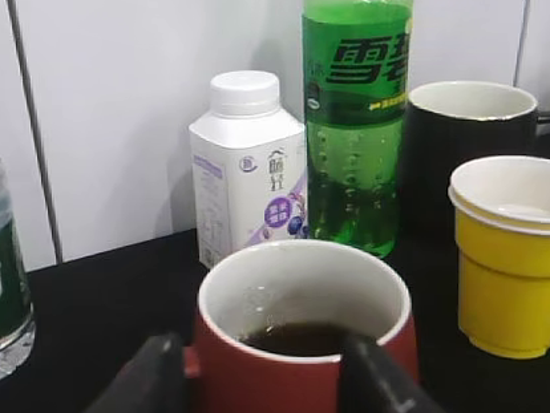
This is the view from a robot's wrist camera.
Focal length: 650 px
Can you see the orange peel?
no
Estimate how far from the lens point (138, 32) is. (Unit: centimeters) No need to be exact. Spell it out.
thirty-nine centimetres
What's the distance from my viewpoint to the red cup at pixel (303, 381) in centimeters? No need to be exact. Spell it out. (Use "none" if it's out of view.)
twenty-one centimetres
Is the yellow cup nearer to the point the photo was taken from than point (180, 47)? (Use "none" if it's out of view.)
yes
